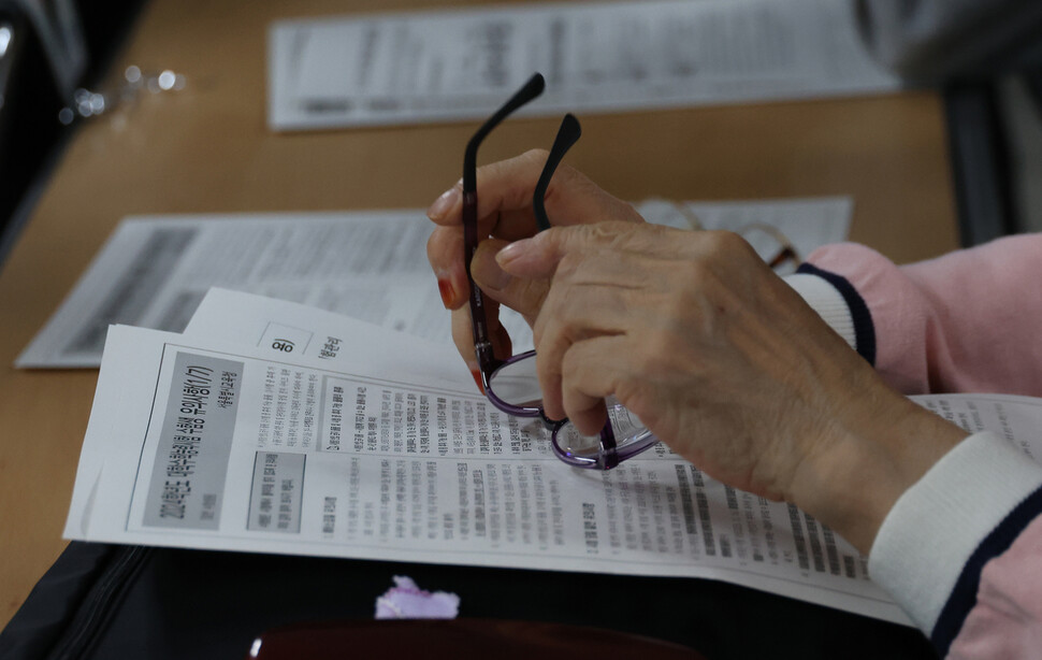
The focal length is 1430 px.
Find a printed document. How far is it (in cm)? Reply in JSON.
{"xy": [326, 268], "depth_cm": 61.1}
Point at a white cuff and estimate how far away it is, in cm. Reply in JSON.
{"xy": [825, 303], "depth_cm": 47.8}
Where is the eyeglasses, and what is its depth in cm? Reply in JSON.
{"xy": [521, 370], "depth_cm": 46.6}
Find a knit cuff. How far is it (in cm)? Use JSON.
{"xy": [837, 306], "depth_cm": 47.8}
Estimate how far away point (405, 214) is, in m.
0.654
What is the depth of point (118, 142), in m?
0.717
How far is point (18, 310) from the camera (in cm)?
59.2
